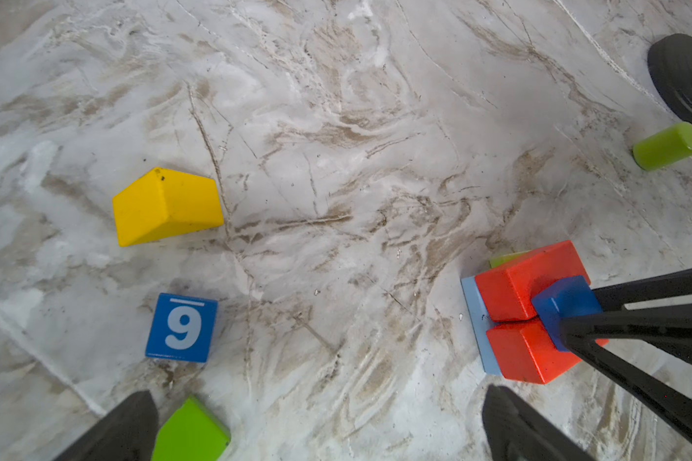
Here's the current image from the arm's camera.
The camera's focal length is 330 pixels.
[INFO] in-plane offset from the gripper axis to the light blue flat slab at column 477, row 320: Right 4.2 inches and down 2.8 inches.
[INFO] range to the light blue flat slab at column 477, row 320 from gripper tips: 6.7 inches.
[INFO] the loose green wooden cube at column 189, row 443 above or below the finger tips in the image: Below.
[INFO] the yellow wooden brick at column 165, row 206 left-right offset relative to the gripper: Left 3.1 inches.
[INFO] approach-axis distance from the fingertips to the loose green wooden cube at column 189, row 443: 1.4 inches.
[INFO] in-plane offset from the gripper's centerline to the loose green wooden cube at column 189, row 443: Left 2.5 inches and down 2.8 inches.
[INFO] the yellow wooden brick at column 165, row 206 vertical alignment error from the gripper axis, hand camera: Up 0.7 inches.
